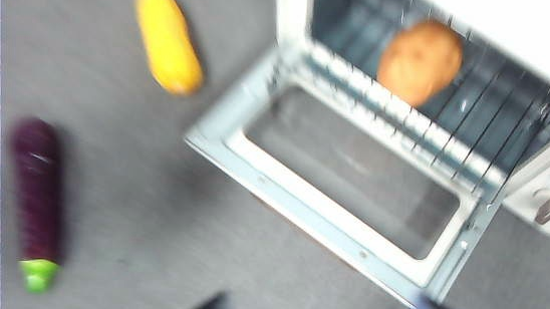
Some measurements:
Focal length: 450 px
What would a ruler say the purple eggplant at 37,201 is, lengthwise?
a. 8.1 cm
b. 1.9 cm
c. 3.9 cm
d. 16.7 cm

d

